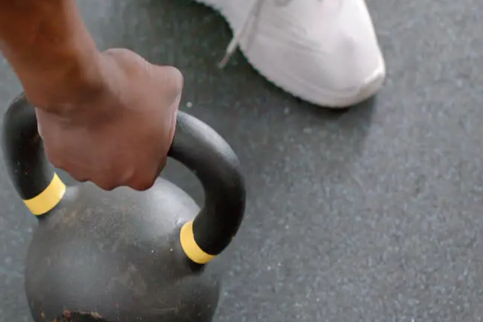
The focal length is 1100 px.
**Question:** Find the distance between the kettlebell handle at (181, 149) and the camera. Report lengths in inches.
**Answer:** roughly 29 in

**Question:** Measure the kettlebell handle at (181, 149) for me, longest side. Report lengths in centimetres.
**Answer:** roughly 18 cm

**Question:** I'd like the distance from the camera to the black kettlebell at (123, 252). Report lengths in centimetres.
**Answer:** roughly 85 cm

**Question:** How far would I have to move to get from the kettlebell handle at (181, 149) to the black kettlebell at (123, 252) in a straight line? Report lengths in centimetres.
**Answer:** roughly 13 cm

